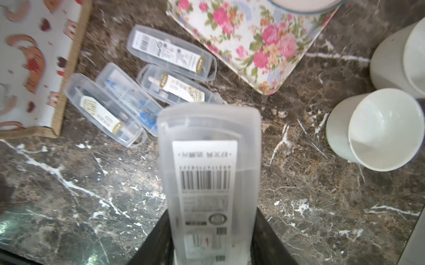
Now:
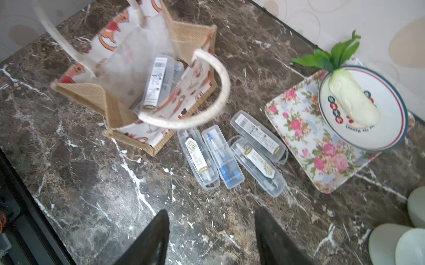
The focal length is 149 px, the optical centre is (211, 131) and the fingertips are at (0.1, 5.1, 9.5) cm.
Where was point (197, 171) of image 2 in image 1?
[112, 132]
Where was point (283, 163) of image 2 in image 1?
[214, 78]
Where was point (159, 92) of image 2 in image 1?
out of view
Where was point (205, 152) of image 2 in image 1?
[112, 105]
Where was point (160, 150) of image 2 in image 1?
[62, 127]
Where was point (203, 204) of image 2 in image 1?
[139, 164]
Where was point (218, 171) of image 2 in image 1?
[138, 122]
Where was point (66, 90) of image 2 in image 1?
out of view
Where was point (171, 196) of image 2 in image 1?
[101, 171]
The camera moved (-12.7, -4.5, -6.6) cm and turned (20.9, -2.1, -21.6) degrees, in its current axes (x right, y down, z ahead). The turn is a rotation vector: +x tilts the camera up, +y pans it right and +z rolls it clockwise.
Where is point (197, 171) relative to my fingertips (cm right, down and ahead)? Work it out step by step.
Match in image 1: (112, 132)
Lens distortion: small
With the camera's turn undone = (112, 132) rotated by (-20.9, 2.1, 21.6) degrees = (114, 150)
Disparity in x = 114 − 197 = -83 px
Pixels from centre = 114 − 211 = -97 px
Depth = (focal length × move right − pixels from centre × move ahead) ÷ disparity = (149 × (-12.7) − (-97) × (-6.6)) ÷ (-83) = (-1892.3 − 640.2) ÷ (-83) = -2532.5 ÷ (-83) = 30.5 cm
Right of the camera ≈ -2.8 cm
Down from the camera ≈ 7.5 cm
Offset = (right, down, depth) − fingertips = (-2.8, 7.5, 30.5) − (0.1, 5.1, 9.5) = (-2.9, 2.4, 21.0) cm
Between the fingers? no
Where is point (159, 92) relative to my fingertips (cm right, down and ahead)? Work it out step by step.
Match in image 1: out of view, so can't triangulate
Depth by eye ≈ 27.7 cm
Right of the camera ≈ -9.7 cm
Down from the camera ≈ -6.8 cm
Offset = (right, down, depth) − fingertips = (-9.7, -6.8, 27.7) − (0.1, 5.1, 9.5) = (-9.8, -11.9, 18.2) cm
Between the fingers? no
